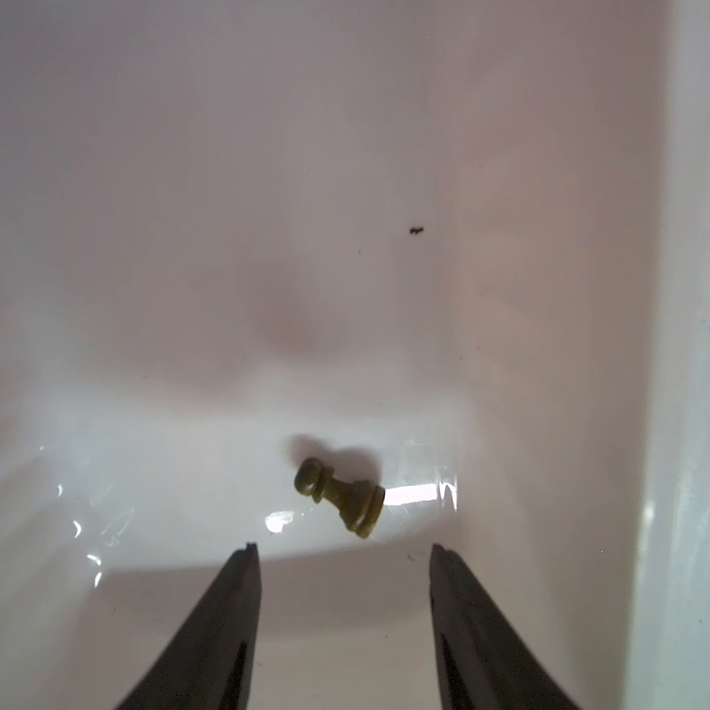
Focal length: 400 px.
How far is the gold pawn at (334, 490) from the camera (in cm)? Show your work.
Physical size ≈ 2.9 cm
Edges: (298, 470), (378, 516)
Size in the image = √((378 - 298)² + (516 - 470)²) = 92 px
Distance from the camera = focal length · physical size / size in the image = 400 · 2.9 / 92 = 12.6 cm
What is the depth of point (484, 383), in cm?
12.2
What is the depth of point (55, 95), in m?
0.102
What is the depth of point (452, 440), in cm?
12.6
